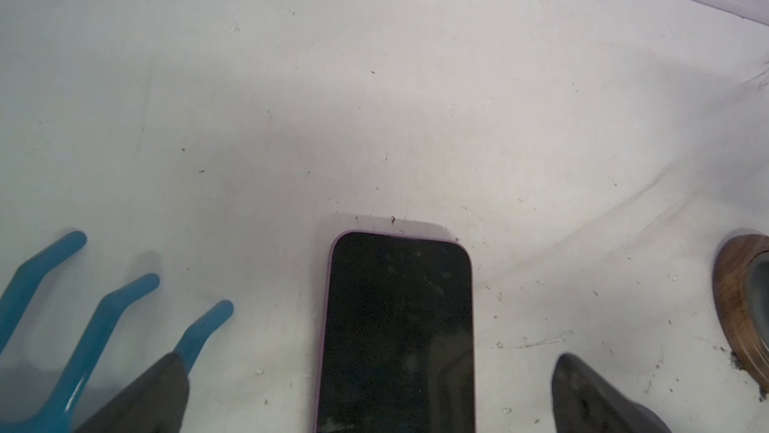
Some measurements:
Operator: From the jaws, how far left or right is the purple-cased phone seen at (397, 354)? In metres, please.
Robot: right: 0.010 metres
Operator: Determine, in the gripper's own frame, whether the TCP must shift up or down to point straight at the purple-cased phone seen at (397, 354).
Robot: down
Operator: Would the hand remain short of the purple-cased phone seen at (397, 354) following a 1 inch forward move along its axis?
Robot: yes
